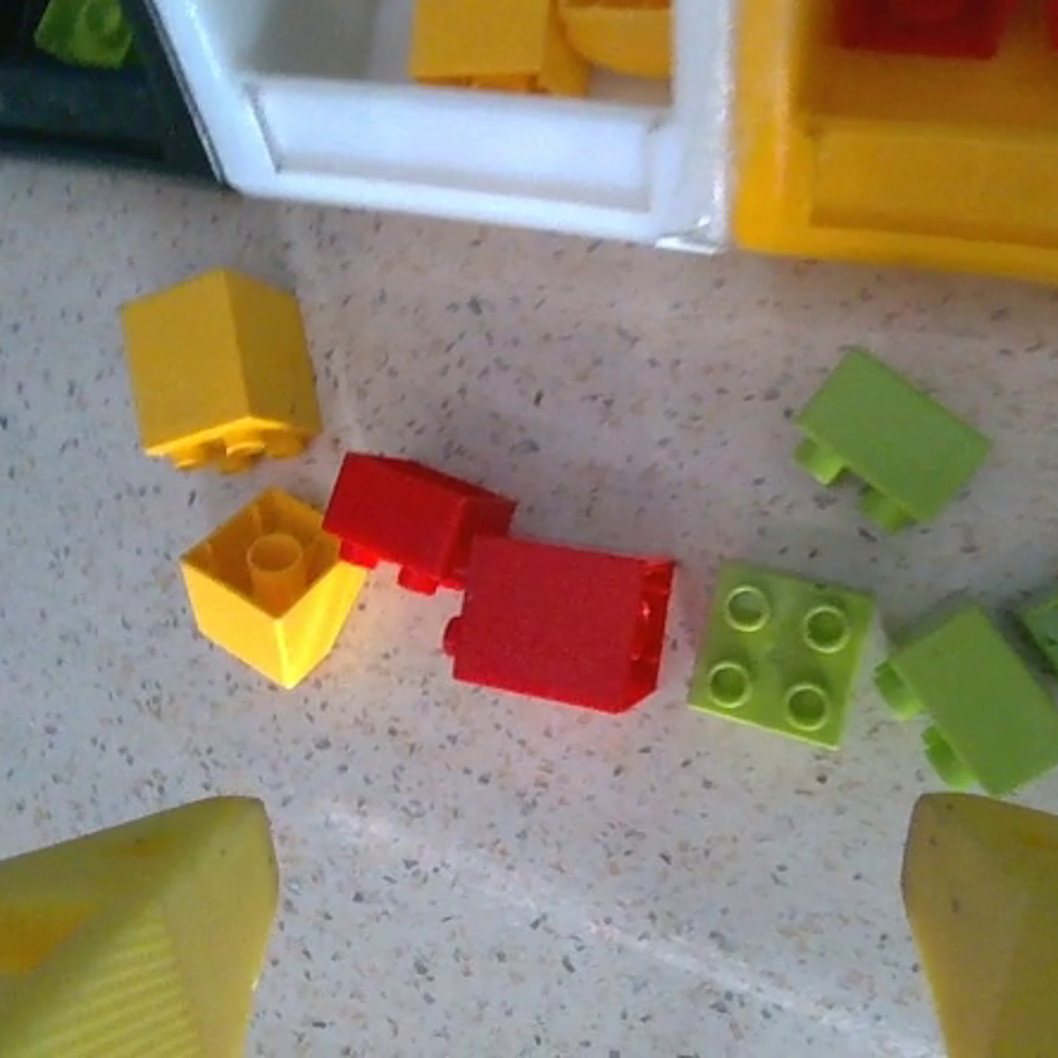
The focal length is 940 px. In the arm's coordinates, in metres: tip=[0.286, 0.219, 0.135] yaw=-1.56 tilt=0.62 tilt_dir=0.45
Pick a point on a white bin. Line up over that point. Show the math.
White bin: at (279, 8)
Going straight down, the gripper lands at: (729, 707)
Error right in the picture ≈ -0.093 m
Error up in the picture ≈ 0.155 m
Picture right, in the arm's axes = (cos(yaw), sin(yaw)) = (cos(-1.56), sin(-1.56)) = (0.011, -1.000)
Picture up, in the arm's axes = (-sin(yaw), cos(yaw)) = (1.000, 0.011)
Move = error right × picture right + error up × picture up = -0.093 × (0.011, -1.000) + 0.155 × (1.000, 0.011) = (0.154, 0.095) m
New position = tip + move = (0.286, 0.219) + (0.154, 0.095) = (0.440, 0.314) m
Length of the move = √(0.154² + 0.095²) = 0.181 m
Lined up to begin with (within 0.02 m)? 0.181 ≥ 0.02, so no
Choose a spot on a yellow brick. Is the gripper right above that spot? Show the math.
Yellow brick: at (218, 353)
Going straight down, the gripper lands at: (729, 707)
Error right in the picture ≈ -0.116 m
Error up in the picture ≈ 0.080 m
Picture right, in the arm's axes = (cos(yaw), sin(yaw)) = (cos(-1.56), sin(-1.56)) = (0.011, -1.000)
Picture up, in the arm's axes = (-sin(yaw), cos(yaw)) = (1.000, 0.011)
Move = error right × picture right + error up × picture up = -0.116 × (0.011, -1.000) + 0.080 × (1.000, 0.011) = (0.079, 0.117) m
New position = tip + move = (0.286, 0.219) + (0.079, 0.117) = (0.365, 0.336) m
Length of the move = √(0.079² + 0.117²) = 0.141 m
Lined up (within 0.02 m)? 0.141 ≥ 0.02, so no
